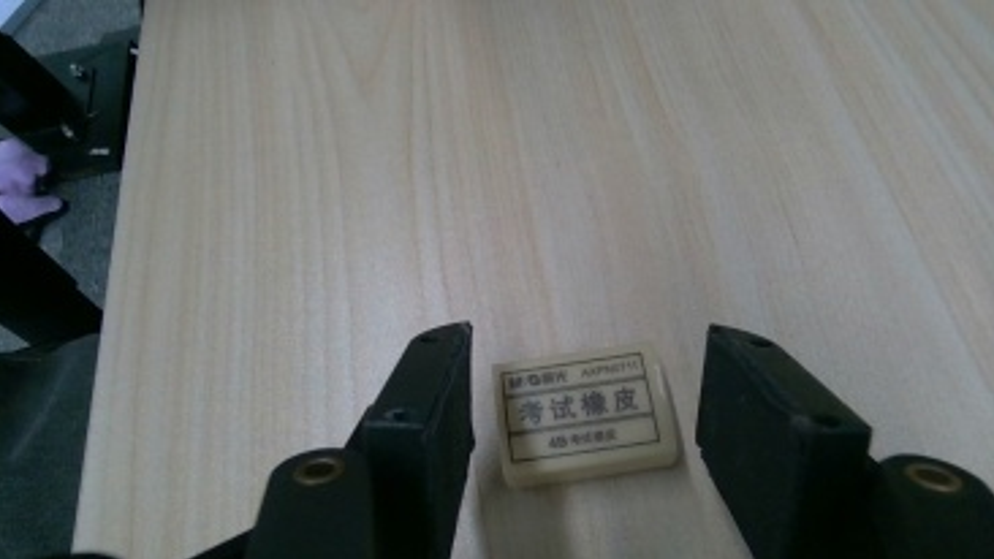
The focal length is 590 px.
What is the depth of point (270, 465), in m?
0.123
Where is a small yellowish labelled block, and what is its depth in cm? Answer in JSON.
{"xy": [587, 427], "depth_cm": 10.8}
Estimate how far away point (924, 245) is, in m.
0.129
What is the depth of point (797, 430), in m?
0.069
